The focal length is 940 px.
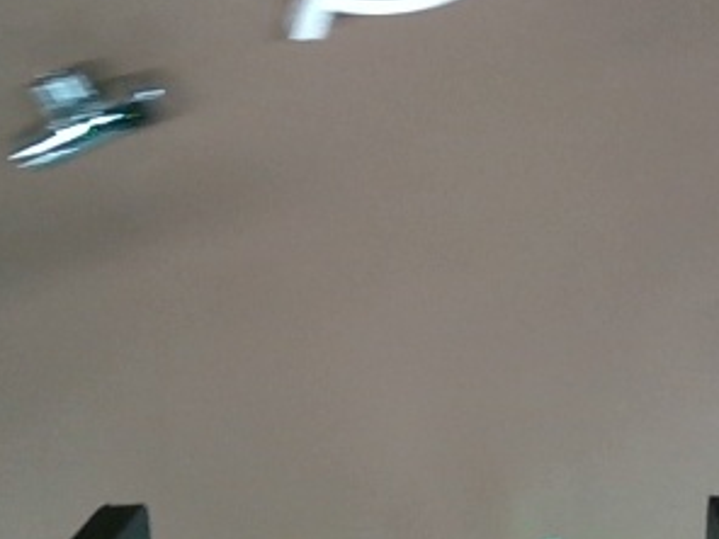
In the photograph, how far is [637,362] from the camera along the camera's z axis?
0.568 metres

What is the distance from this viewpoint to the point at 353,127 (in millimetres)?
462

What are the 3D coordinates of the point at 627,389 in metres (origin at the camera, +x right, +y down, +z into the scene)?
(0.167, 0.074, 0.578)

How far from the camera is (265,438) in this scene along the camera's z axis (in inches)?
21.78

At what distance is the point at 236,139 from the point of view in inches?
18.02

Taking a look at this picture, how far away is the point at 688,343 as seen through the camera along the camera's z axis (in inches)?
22.28

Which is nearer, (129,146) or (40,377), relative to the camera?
(129,146)

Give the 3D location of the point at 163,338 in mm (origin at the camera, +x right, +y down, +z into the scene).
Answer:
(-98, 34, 509)

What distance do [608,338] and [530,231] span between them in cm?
9.5

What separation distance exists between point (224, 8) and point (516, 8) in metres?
0.137

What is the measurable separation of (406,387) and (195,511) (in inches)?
5.50

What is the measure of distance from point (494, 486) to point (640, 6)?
1.024 ft

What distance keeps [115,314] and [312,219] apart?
0.109m

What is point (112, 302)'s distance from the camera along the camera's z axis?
494 millimetres

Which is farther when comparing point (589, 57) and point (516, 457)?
point (516, 457)

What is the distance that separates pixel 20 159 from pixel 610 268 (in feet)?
1.018

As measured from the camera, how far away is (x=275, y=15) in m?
0.428

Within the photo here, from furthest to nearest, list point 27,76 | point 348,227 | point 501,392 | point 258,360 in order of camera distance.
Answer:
point 501,392
point 258,360
point 348,227
point 27,76

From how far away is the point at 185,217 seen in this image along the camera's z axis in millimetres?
475

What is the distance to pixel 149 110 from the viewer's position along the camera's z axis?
437mm

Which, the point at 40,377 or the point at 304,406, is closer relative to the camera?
the point at 40,377

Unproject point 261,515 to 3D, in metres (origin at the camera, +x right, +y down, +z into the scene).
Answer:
(-0.055, 0.142, 0.582)

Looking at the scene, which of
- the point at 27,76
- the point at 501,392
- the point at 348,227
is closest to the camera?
the point at 27,76
